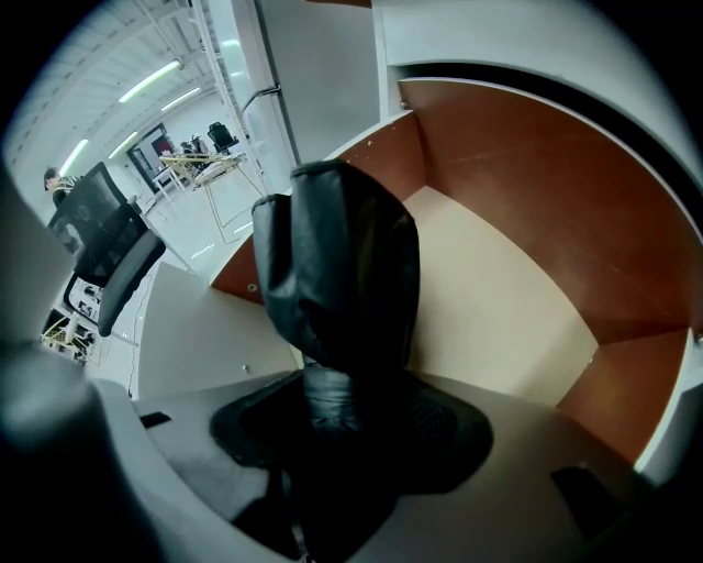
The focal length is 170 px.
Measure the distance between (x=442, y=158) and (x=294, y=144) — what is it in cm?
38.6

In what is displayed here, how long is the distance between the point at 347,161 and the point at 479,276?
0.16 metres

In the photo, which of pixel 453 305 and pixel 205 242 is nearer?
pixel 453 305

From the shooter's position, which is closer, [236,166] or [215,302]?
[215,302]

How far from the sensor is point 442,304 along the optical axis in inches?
5.40

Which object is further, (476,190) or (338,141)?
(338,141)

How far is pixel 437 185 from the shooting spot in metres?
0.17

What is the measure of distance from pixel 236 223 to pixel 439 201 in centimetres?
150.5

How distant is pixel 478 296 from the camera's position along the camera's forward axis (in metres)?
0.13

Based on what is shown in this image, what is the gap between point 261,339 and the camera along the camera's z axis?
0.505 feet

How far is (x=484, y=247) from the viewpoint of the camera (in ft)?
0.45

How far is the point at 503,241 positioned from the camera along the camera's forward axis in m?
0.13

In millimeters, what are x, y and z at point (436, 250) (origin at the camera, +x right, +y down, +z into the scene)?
(86, -37, 155)

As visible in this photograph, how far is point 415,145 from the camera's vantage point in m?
0.14

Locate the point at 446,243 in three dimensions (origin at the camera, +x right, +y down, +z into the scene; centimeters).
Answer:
(9.7, -4.4, 15.3)

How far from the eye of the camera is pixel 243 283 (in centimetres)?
15.6

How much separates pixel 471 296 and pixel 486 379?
0.236 ft
